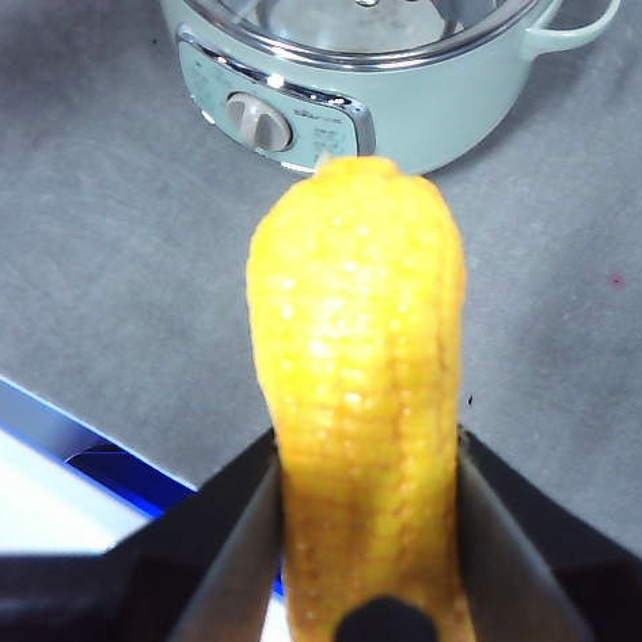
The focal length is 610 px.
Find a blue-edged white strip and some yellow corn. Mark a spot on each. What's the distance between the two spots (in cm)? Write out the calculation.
Blue-edged white strip: at (50, 464), depth ≈ 37.5 cm
Yellow corn: at (360, 353), depth ≈ 9.8 cm
Offset in the image plane ≈ 21.2 cm
Depth offset = 37.5 - 9.8 = 27.7 cm
Distance = √(offset in the image plane² + depth offset²) = √(21.2² + 27.7²) = 34.9 cm
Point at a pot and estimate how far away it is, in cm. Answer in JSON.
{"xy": [448, 109], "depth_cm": 35.0}
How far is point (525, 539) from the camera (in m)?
0.09
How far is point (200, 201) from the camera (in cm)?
42.2
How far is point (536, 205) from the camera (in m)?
0.43
